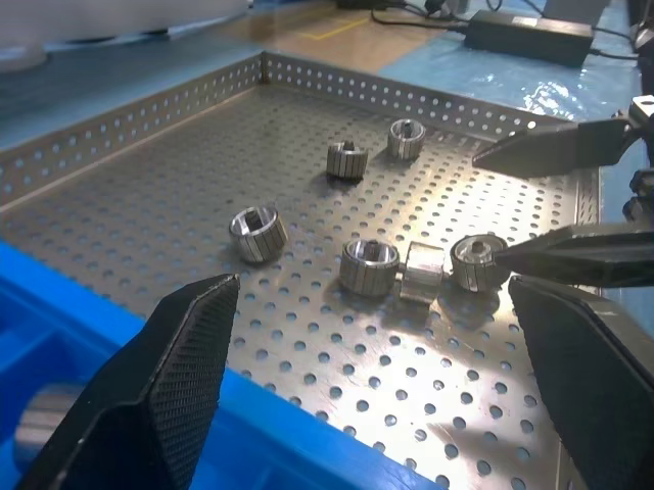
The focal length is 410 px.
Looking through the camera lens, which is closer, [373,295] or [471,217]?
[373,295]

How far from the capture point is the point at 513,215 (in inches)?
11.90

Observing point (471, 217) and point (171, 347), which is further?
point (471, 217)

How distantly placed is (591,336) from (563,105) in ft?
1.59

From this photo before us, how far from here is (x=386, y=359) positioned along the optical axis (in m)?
0.21

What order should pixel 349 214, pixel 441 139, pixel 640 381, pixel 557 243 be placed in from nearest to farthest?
pixel 640 381 < pixel 557 243 < pixel 349 214 < pixel 441 139

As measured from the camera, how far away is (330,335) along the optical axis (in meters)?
0.22

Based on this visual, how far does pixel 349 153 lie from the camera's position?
0.33 meters

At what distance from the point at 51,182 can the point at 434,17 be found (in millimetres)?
723

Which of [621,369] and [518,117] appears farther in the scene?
[518,117]

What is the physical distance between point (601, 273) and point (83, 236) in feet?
1.00

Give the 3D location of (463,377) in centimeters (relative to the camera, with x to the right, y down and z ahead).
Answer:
(6.9, 6.3, 19.9)

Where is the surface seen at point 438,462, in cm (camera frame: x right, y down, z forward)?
(4.9, 9.1, 17.0)

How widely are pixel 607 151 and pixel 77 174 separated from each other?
38.2 cm

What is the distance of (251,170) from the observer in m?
0.34

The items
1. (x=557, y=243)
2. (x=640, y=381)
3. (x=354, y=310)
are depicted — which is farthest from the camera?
(x=354, y=310)

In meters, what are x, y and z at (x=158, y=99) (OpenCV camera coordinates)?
(-0.167, -0.152, 0.399)

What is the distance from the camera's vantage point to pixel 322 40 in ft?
2.02

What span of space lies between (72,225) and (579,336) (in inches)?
12.49

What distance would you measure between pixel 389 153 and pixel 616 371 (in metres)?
0.32

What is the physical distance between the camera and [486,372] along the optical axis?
0.662 ft

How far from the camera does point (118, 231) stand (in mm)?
283

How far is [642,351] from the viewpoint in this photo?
0.208ft
